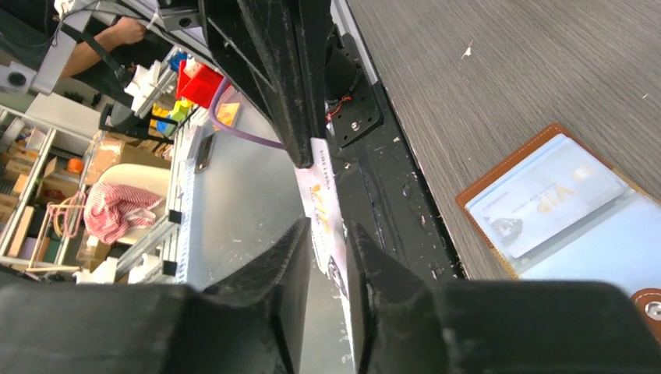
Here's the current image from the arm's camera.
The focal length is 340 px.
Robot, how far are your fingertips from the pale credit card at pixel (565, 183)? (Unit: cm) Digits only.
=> 20.6
